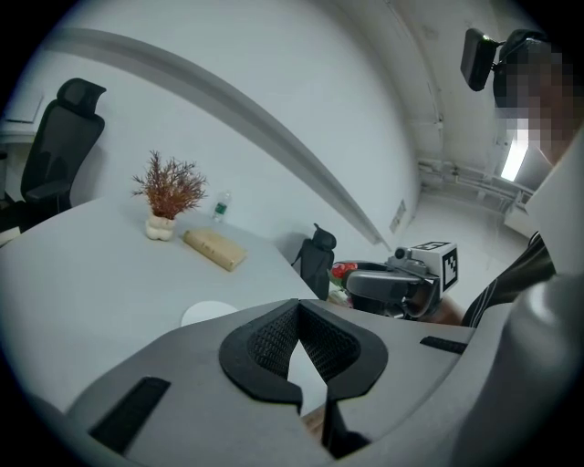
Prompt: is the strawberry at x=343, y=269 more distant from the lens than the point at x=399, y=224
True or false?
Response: false

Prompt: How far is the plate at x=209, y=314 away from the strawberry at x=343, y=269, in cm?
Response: about 29.1 centimetres

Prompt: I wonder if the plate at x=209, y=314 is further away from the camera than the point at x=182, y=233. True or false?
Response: false

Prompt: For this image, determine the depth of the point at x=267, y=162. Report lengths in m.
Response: about 0.891 metres

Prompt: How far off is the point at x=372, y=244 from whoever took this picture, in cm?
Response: about 211.6 centimetres

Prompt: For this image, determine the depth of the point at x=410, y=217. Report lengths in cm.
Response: about 234.8 centimetres

